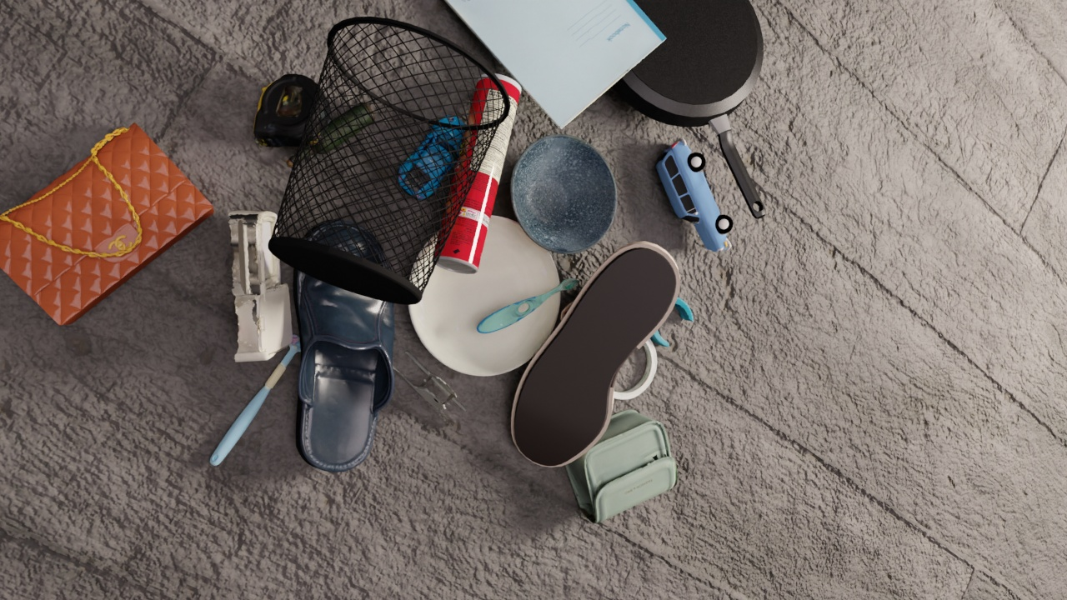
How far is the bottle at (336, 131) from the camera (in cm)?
80.8
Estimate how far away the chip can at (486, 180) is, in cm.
83.1
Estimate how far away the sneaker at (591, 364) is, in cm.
90.3
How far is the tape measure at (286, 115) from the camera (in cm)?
77.6
